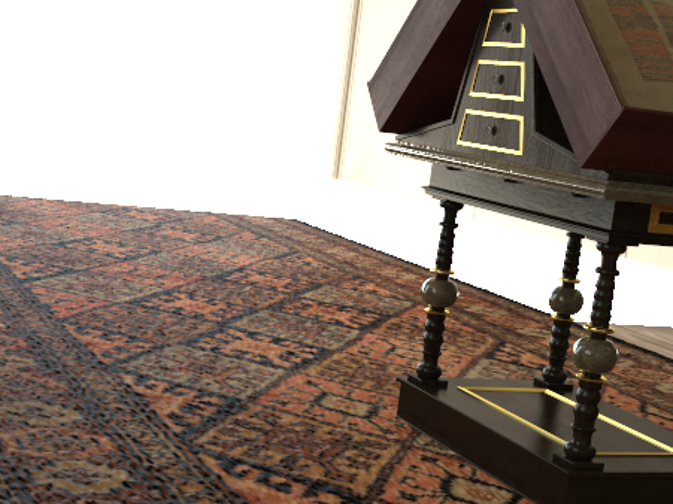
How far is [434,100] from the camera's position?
17.9ft

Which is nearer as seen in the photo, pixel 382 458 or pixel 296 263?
pixel 382 458

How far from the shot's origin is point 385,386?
626cm

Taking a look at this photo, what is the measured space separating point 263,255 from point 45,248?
6.00 ft

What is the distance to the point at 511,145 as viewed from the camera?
4753 mm

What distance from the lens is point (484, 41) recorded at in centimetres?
498

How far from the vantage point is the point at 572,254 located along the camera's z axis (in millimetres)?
5776

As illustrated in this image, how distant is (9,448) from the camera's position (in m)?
4.55

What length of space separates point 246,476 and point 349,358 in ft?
7.57

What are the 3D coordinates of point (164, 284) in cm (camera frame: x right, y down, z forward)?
(-110, 21, 849)

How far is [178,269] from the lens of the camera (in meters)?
9.22

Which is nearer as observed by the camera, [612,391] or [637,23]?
[637,23]

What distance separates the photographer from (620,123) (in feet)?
13.2

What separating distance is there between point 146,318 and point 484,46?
299 centimetres

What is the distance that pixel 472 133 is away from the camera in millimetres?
5016

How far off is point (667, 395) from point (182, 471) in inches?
129

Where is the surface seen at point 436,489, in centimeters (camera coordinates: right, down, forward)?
(35, 84, 467)

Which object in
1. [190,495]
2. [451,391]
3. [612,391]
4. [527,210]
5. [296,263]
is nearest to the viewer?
[190,495]

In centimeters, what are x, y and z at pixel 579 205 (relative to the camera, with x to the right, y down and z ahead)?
(84, -16, 454)

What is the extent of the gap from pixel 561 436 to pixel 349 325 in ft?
9.66

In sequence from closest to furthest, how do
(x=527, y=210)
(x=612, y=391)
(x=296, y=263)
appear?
(x=527, y=210), (x=612, y=391), (x=296, y=263)

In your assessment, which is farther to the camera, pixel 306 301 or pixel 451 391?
pixel 306 301

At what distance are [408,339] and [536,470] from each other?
9.72ft
